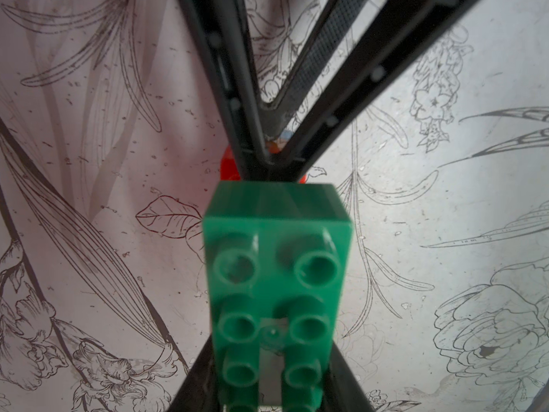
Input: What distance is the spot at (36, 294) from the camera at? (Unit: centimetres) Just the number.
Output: 18.9
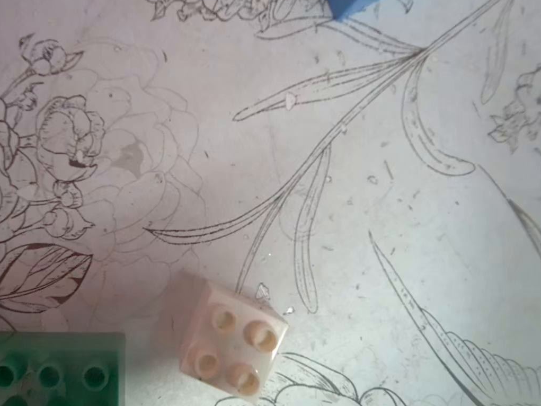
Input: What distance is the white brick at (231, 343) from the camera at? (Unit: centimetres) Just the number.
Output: 12.8
